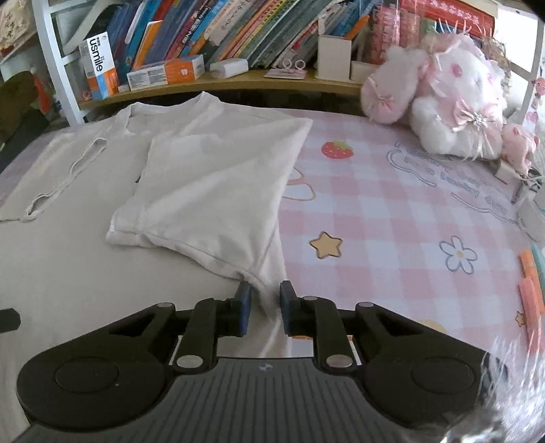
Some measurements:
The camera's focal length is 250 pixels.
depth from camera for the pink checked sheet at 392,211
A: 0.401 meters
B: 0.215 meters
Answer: B: 0.215 meters
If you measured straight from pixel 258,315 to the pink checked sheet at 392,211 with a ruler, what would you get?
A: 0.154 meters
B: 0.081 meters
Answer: A: 0.154 meters
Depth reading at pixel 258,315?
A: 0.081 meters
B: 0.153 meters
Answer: B: 0.153 meters
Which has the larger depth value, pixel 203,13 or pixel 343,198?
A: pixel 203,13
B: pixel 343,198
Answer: A: pixel 203,13
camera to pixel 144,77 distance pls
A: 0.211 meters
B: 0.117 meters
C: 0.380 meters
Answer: C: 0.380 meters
